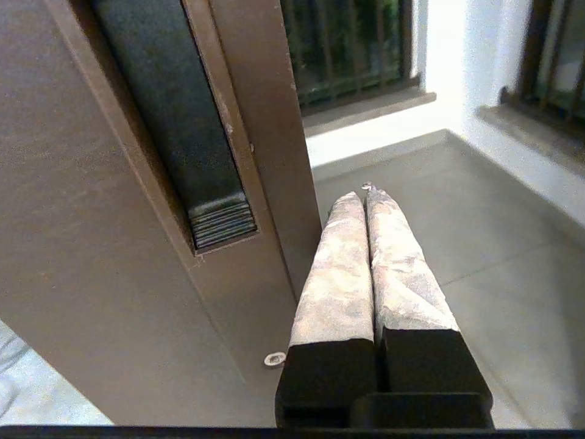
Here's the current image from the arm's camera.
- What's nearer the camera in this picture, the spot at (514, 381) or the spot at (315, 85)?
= spot at (514, 381)
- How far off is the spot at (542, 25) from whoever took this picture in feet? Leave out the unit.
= 4.6
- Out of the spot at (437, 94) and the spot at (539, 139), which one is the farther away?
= spot at (437, 94)
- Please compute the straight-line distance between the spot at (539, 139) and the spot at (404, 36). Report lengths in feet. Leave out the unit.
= 2.6
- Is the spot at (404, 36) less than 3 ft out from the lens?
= No.
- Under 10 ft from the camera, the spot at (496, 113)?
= Yes.
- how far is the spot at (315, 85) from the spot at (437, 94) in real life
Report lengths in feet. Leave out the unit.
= 2.0
